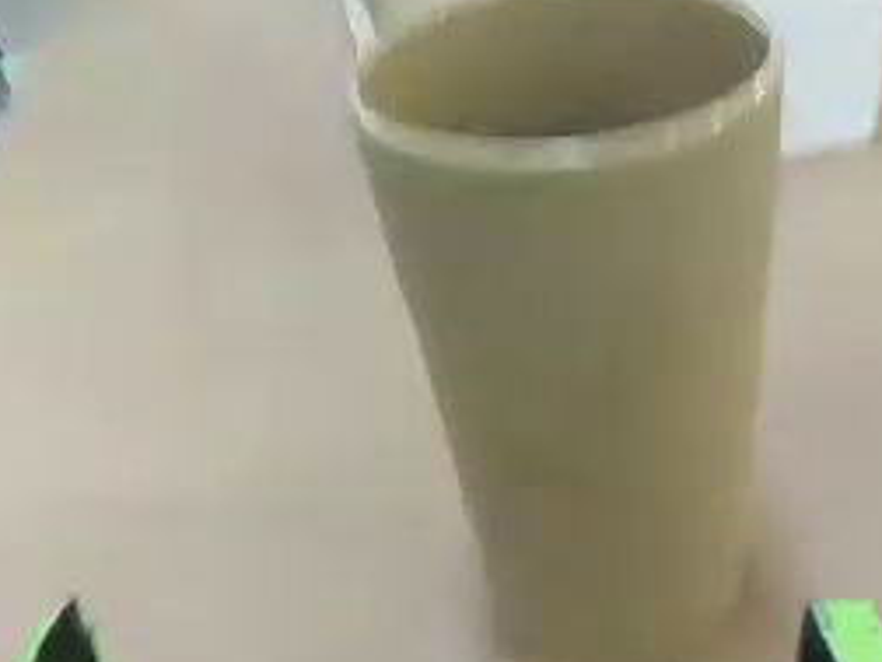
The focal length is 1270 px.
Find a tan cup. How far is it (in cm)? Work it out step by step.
Location: (596, 331)
Edge pixels: (418, 329), (761, 329)
Apparent size = 761 - 418 = 343 px
Real size ≈ 6.9 cm
Depth = focal length × real size / apparent size = 1270 × 6.9 / 343 = 25.5 cm
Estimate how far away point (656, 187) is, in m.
0.214
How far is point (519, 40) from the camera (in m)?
0.279
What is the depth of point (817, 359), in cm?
39.6
